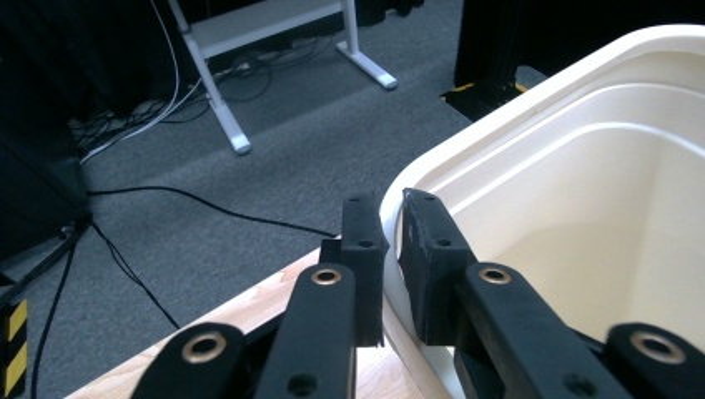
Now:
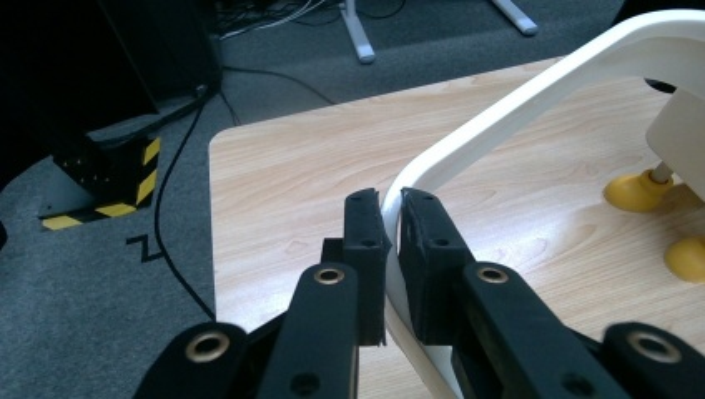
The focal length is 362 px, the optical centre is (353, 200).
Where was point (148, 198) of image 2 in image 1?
[21, 383]
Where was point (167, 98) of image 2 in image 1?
[28, 250]
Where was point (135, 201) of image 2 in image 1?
[4, 393]
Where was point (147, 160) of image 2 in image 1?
[13, 333]
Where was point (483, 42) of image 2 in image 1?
[351, 105]
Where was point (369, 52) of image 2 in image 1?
[244, 142]
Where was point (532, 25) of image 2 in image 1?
[392, 80]
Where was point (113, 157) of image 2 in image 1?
out of view
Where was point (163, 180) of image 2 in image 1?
[37, 353]
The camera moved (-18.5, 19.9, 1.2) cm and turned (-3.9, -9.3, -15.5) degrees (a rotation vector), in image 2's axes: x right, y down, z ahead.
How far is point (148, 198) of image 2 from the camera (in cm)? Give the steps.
Match in image 1: (21, 383)
Lens distortion: small
Corrected for the turn = (21, 383) rotated by (3.9, 9.3, 15.5) degrees = (94, 260)
Disparity in y = 260 - 198 = 62 px
Pixels from centre = 260 - 200 = 60 px
Depth = (focal length * move down - pixels from centre * move ahead) / disparity = (362 * 19.9 - 60 * 1.2) / 62 = (7203.8 - 72) / 62 = 7131.8 / 62 = 115.0 cm
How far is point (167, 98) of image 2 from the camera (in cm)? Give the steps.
Match in image 1: (28, 250)
Lens distortion: small
Corrected for the turn = (28, 250) rotated by (3.9, 9.3, 15.5) degrees = (122, 150)
Disparity in y = 150 - 98 = 52 px
Pixels from centre = 150 - 200 = -50 px
Depth = (focal length * move down - pixels from centre * move ahead) / disparity = (362 * 19.9 - (-50) * 1.2) / 52 = (7203.8 - (-60)) / 52 = 7263.8 / 52 = 139.7 cm
